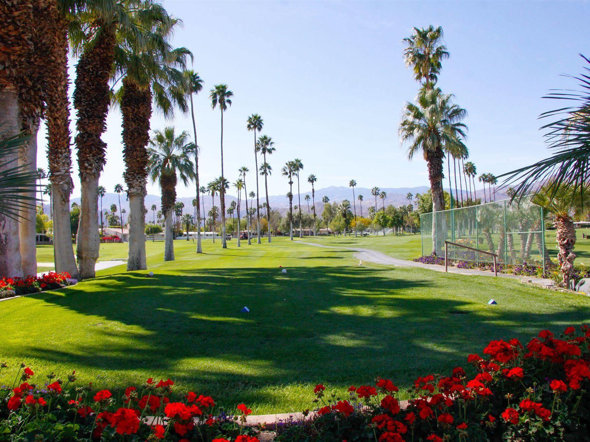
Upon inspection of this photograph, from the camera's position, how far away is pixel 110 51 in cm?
1481

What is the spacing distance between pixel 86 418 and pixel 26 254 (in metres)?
10.9

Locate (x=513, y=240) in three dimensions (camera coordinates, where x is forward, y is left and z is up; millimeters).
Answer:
(14878, -7847, -690)

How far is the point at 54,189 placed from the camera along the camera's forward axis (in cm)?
1301

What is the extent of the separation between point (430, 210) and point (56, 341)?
64.6m

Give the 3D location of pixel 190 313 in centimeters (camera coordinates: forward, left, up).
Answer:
(842, 217, -191)

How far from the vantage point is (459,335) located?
6.44 m

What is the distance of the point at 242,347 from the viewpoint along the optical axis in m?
6.02

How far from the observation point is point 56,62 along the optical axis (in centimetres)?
1238

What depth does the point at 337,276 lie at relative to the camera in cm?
1515

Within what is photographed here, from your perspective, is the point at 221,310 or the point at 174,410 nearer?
the point at 174,410

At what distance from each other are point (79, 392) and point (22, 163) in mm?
10175

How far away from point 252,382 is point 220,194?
46244 millimetres

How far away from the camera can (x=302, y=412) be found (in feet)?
11.9

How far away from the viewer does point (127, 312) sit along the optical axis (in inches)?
333

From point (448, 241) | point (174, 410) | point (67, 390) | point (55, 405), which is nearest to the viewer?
point (174, 410)

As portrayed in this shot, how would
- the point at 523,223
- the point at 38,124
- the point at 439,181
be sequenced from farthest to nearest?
the point at 439,181 > the point at 523,223 > the point at 38,124

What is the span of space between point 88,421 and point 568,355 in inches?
160

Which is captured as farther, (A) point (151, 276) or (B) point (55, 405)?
(A) point (151, 276)

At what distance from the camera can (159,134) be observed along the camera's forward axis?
3224 centimetres

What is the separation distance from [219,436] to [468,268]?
17.0 meters

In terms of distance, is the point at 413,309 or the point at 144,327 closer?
the point at 144,327

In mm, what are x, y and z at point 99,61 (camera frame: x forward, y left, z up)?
(14569, 7049, 5751)
